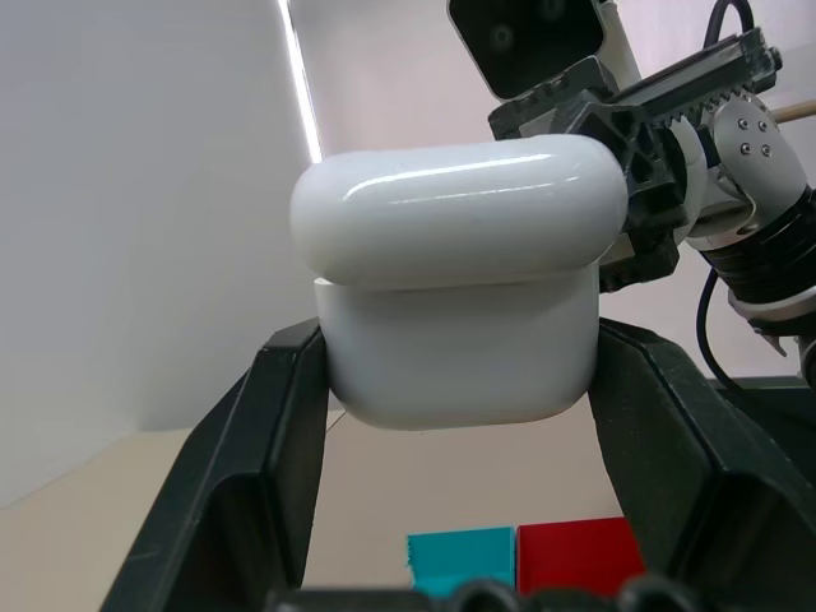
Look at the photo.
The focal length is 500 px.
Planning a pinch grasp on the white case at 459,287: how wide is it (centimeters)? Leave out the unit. 4.7
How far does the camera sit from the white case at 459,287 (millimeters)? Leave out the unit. 81
